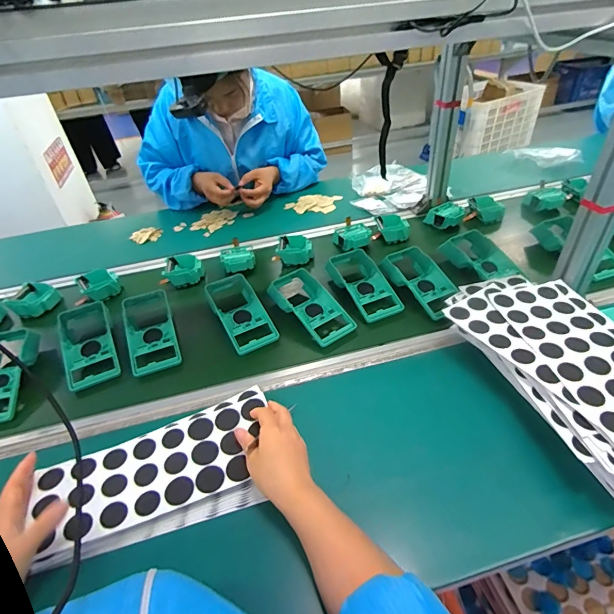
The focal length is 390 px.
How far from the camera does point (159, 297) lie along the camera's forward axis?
79.0 centimetres

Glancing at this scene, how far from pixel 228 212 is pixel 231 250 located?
0.284 metres

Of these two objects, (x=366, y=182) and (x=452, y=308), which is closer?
(x=452, y=308)

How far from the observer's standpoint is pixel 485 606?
775 millimetres

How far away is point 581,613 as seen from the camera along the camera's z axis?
655mm

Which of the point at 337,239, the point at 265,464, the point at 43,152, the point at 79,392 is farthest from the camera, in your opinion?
the point at 43,152

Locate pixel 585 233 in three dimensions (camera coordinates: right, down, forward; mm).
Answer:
(428, -113, 600)

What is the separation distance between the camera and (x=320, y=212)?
43.05 inches

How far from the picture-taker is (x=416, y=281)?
0.785 meters

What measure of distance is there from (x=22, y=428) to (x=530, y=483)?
2.346 feet

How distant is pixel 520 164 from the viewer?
1.243m

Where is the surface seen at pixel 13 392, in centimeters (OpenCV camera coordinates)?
(-47.4, 13.8, 62.9)

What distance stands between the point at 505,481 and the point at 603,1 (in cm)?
56.0

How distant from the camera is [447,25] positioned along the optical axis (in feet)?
1.289

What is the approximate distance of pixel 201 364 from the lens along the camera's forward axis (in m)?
0.669

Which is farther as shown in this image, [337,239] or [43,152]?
[43,152]

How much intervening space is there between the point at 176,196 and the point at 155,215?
93 millimetres

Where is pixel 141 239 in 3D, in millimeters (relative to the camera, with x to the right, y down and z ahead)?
(-437, -178, 1031)

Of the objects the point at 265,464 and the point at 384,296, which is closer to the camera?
the point at 265,464

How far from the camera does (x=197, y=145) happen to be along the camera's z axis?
3.677 ft

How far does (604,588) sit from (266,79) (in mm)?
1366

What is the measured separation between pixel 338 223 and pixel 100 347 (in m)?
0.630

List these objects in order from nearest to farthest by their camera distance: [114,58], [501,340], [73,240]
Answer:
[114,58], [501,340], [73,240]
